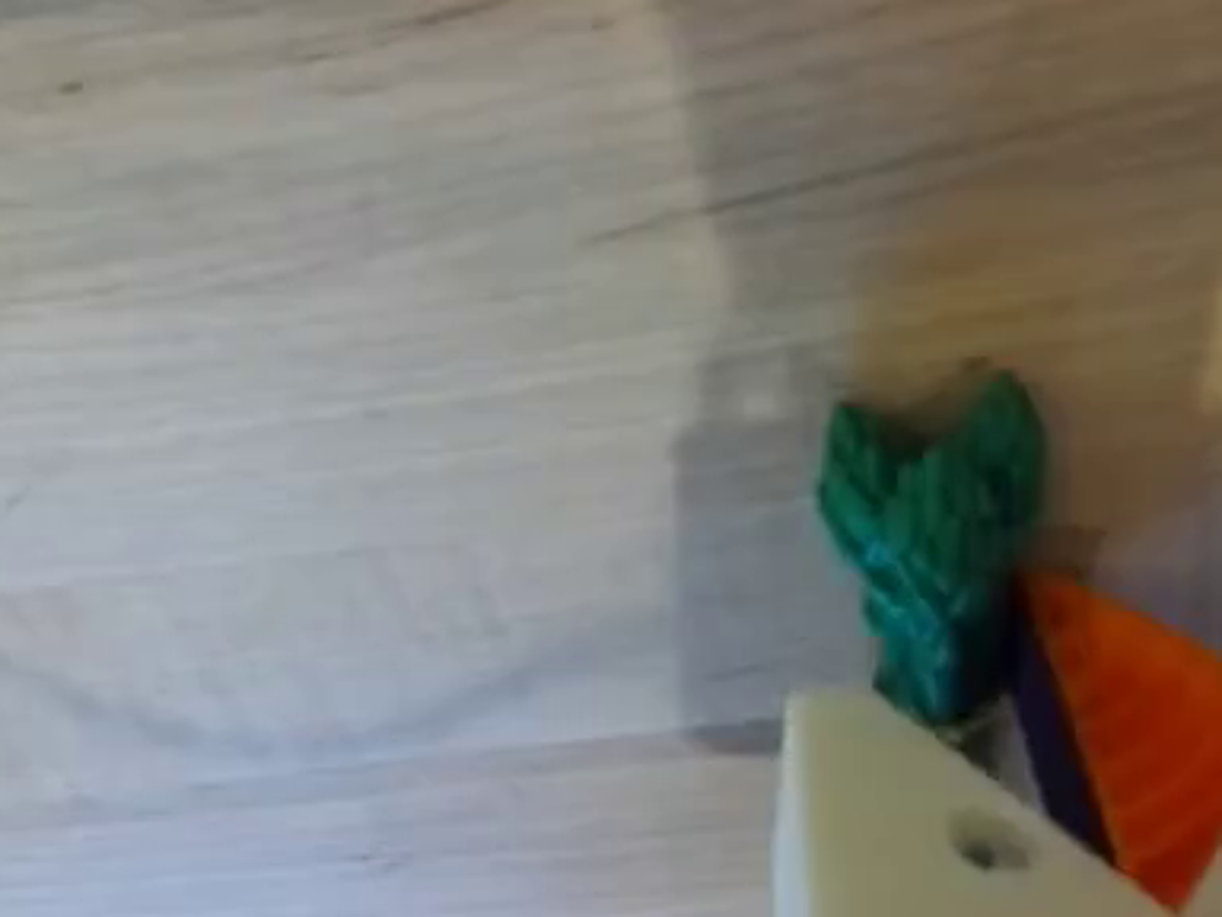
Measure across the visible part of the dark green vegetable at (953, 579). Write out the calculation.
Actual size ≈ 4.5 cm
Opposite edges: (926, 444), (979, 709)
Apparent size = √((979 - 926)² + (709 - 444)²) = 270 px
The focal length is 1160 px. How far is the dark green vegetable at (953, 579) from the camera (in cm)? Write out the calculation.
Distance from the camera = focal length · actual size / apparent size = 1160 · 4.5 / 270 = 19.3 cm
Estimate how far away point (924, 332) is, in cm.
17.4
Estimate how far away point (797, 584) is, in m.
0.20
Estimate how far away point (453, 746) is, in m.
0.21
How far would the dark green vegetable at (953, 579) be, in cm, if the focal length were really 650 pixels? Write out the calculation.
Distance from the camera = focal length · actual size / apparent size = 650 · 4.5 / 270 = 10.8 cm
